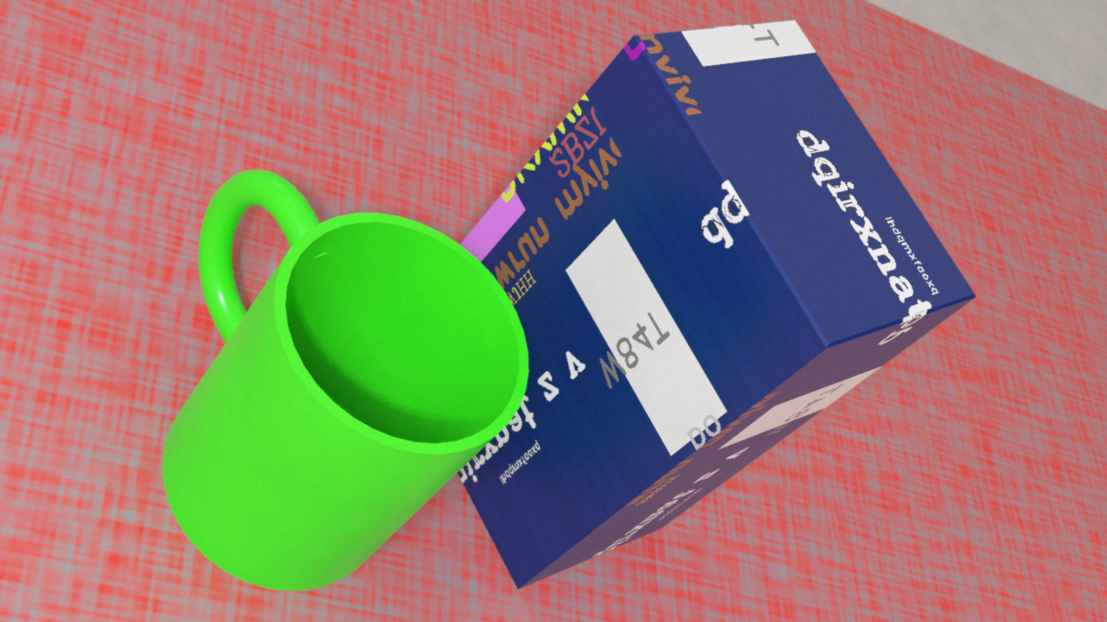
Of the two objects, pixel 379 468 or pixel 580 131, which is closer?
pixel 379 468

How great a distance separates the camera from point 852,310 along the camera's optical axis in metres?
0.361

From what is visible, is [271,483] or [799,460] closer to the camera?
[271,483]

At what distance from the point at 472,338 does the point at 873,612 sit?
217mm

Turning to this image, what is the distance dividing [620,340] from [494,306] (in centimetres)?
3.7

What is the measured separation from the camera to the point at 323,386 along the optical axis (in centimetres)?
45.5

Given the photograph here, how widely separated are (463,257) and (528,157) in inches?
7.06

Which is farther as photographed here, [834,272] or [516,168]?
[516,168]

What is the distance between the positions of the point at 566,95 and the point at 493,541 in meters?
0.216

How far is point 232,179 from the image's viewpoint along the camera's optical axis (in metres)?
0.406

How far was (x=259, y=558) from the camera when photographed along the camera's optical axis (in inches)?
15.88

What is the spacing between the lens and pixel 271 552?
0.400 metres

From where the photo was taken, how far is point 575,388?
420mm

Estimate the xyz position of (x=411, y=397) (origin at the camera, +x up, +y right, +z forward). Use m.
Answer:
(-0.026, -0.043, 0.436)

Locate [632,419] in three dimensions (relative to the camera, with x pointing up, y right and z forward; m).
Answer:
(-0.030, 0.022, 0.405)

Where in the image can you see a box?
[690,286]

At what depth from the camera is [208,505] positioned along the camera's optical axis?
1.308ft

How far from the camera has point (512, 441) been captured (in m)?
0.447
